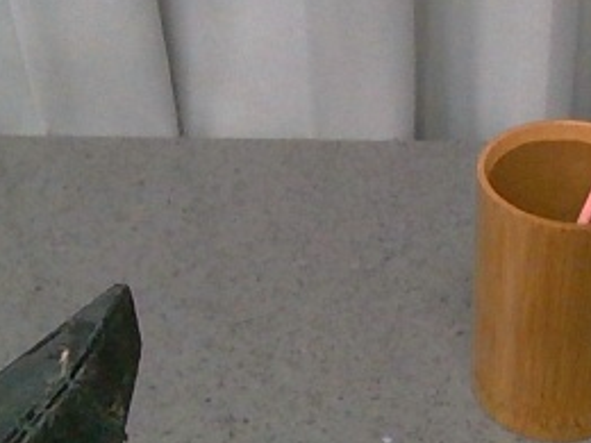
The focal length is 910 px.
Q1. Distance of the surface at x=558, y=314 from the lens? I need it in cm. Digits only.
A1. 38.1

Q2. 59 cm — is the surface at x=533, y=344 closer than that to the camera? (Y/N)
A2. Y

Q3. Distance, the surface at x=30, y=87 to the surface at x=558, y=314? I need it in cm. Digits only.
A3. 43.7

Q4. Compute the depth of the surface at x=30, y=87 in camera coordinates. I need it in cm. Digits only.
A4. 66.8

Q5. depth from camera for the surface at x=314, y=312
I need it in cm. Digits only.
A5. 51.4

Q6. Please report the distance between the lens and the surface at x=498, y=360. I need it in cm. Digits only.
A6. 41.8

